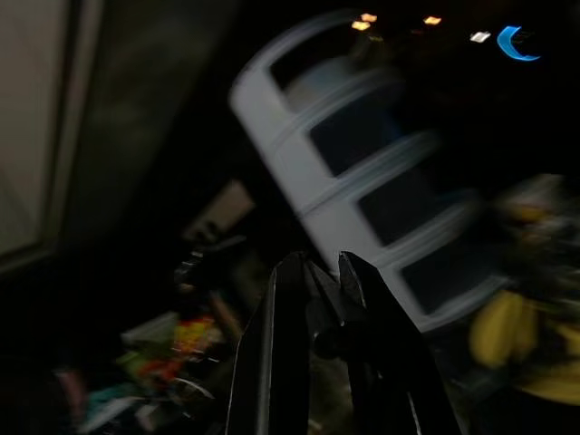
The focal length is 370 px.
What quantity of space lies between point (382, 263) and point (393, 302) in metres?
0.390

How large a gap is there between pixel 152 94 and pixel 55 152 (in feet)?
0.927

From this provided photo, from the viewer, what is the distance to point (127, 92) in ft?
2.506

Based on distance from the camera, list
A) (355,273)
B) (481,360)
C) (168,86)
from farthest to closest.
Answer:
(168,86)
(481,360)
(355,273)

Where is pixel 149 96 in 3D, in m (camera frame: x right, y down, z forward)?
(-0.303, -0.240, 0.788)

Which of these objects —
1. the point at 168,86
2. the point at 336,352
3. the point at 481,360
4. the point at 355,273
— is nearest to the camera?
the point at 336,352

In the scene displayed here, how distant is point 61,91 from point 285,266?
78.9cm

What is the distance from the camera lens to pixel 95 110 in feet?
2.566

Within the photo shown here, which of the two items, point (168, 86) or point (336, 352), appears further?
point (168, 86)

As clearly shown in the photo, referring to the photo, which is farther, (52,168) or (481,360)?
(52,168)

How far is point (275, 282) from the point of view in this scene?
86 millimetres

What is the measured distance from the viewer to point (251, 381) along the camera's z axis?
0.067 m

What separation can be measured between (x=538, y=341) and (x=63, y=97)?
0.840 metres

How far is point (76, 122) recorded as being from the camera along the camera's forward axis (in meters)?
0.783

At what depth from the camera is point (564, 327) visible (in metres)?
0.290

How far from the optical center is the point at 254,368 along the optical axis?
6.9 centimetres

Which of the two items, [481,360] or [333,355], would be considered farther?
[481,360]

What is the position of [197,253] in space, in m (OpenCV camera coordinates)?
(-0.187, 0.089, 0.737)

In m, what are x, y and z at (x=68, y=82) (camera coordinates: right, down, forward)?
(-0.420, -0.237, 0.695)

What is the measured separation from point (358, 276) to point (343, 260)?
0.013 metres

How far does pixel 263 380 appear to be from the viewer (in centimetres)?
6.5

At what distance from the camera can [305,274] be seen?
0.091 metres

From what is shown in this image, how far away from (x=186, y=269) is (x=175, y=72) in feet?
1.313
